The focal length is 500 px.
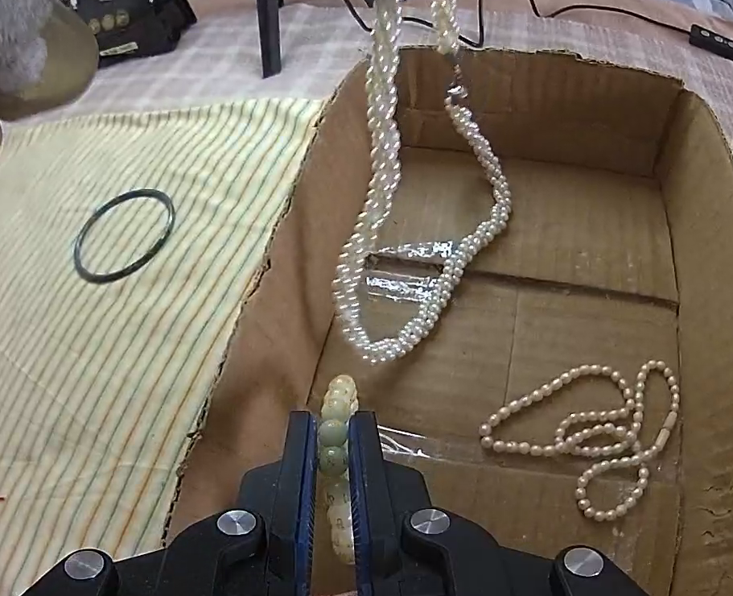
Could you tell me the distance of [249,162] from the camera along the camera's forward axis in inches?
11.18

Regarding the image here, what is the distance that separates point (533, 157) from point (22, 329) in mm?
307

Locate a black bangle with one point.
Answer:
(125, 234)

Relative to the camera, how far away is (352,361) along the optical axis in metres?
0.201

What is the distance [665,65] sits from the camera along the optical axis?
301mm

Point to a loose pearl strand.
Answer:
(599, 440)

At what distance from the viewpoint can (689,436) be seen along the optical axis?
0.157 meters

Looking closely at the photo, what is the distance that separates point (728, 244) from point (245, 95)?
31.4 centimetres

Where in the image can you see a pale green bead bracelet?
[338,432]

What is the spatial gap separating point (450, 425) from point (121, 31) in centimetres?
45.8

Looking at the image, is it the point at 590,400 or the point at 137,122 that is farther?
the point at 137,122

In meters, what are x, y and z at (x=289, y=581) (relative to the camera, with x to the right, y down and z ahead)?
(-0.011, 0.043, 0.066)

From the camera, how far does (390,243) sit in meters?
0.229

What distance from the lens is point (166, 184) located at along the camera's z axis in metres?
0.289

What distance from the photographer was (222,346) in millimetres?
216

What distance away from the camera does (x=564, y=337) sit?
0.193m

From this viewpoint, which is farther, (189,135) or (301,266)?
(189,135)

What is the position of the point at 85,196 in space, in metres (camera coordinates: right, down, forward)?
(-0.193, -0.070, 0.298)

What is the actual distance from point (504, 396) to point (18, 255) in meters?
0.317

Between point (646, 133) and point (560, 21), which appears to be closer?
point (646, 133)
